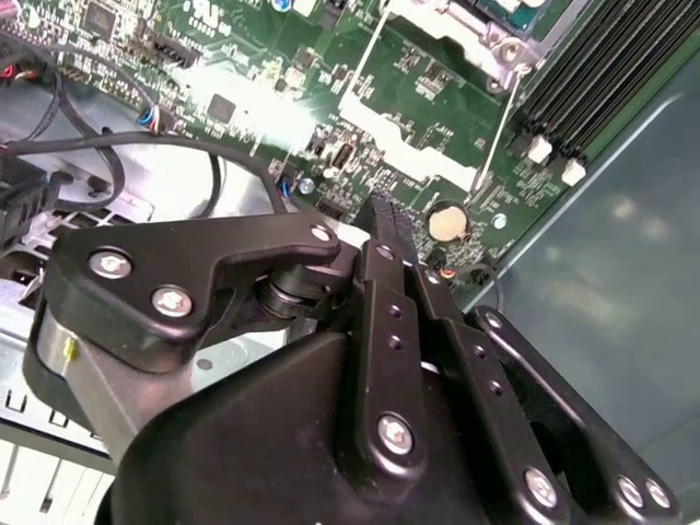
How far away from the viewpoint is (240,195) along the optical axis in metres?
0.237

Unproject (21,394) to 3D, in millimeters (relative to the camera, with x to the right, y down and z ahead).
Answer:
(-142, 58, 187)

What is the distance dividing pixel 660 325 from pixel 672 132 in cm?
11.8

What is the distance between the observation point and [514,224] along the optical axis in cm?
22.7

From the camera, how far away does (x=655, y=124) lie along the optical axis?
0.608 feet

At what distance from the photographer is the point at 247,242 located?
0.315 ft

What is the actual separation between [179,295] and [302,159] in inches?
5.88

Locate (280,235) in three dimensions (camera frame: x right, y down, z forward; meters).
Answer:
(-0.016, -0.006, 0.104)

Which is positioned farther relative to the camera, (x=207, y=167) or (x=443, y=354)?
(x=207, y=167)

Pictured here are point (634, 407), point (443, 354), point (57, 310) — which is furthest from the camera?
point (634, 407)

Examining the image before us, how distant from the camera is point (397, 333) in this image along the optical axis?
0.087m

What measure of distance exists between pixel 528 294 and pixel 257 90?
16.7 cm

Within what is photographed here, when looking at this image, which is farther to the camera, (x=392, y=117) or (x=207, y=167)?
(x=207, y=167)

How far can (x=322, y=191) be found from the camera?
220mm

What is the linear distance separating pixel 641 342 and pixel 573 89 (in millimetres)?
157

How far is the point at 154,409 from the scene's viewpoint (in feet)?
0.213

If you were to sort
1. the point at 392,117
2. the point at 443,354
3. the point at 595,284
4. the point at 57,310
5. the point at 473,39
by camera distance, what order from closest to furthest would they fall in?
the point at 57,310 < the point at 443,354 < the point at 473,39 < the point at 392,117 < the point at 595,284

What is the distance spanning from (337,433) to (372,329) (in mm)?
23

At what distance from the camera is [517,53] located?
0.582 feet

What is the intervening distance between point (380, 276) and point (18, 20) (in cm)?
19.5

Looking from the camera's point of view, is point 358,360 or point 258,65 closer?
point 358,360

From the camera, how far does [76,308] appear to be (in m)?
0.066

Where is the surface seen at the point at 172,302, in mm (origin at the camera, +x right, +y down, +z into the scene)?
(-29, 7, 70)
